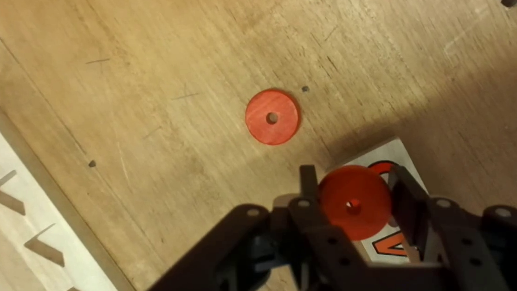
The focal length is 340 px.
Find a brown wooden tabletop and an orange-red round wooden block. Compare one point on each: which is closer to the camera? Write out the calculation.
Brown wooden tabletop: at (179, 42), depth ≈ 23.2 cm
Orange-red round wooden block: at (358, 187), depth ≈ 15.8 cm
Compare the depths: 15.8 < 23.2
Closer to the camera: orange-red round wooden block
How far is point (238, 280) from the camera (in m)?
0.108
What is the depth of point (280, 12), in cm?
22.1
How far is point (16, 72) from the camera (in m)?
0.251
